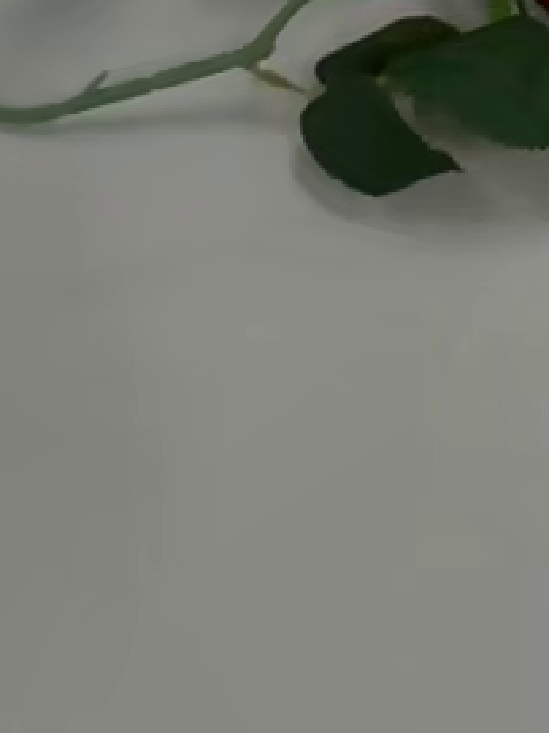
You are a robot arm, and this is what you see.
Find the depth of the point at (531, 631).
29.8 cm
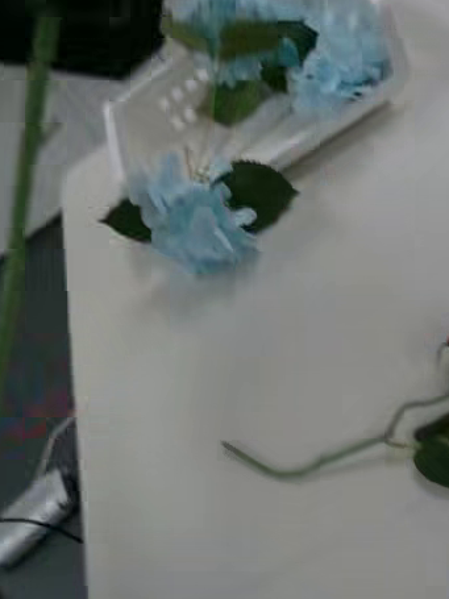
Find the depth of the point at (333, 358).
48.1 cm
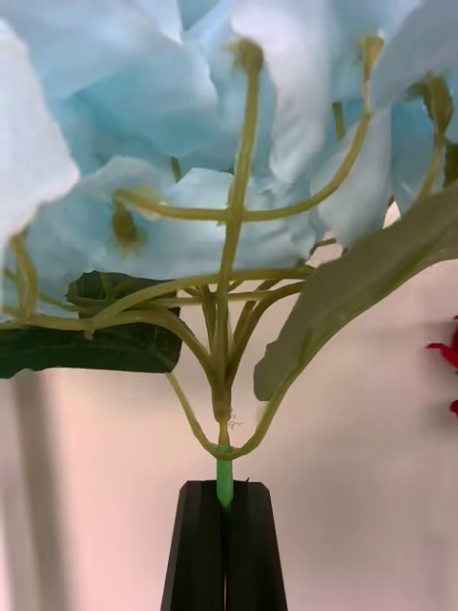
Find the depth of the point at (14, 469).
21.8 cm
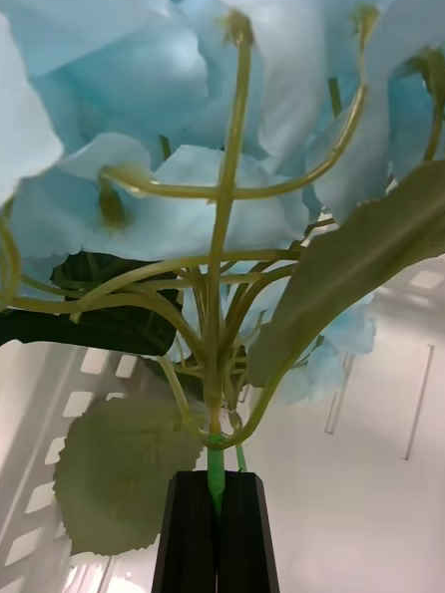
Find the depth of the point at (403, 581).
22.9 cm
